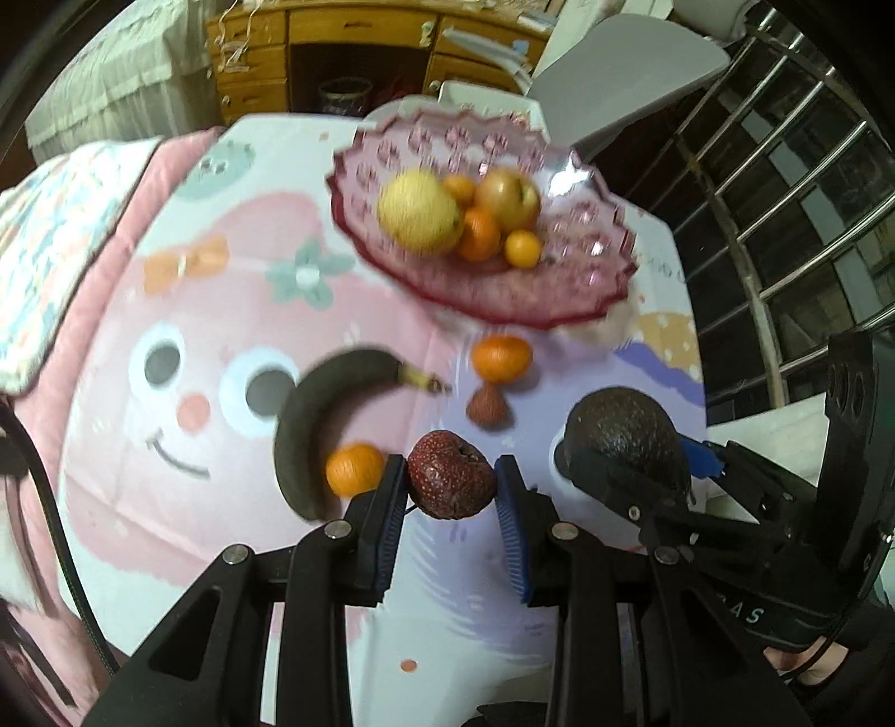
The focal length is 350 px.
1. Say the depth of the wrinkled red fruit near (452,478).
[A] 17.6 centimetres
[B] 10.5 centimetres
B
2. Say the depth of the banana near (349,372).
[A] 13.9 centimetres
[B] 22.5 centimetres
B
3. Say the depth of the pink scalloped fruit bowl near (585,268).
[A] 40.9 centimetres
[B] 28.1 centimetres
B
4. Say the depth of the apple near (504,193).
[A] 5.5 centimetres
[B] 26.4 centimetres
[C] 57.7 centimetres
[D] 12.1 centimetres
B
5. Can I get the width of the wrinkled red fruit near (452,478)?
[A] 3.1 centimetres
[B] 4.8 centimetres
A
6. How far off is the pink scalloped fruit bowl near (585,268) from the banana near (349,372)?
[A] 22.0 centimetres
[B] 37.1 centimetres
A
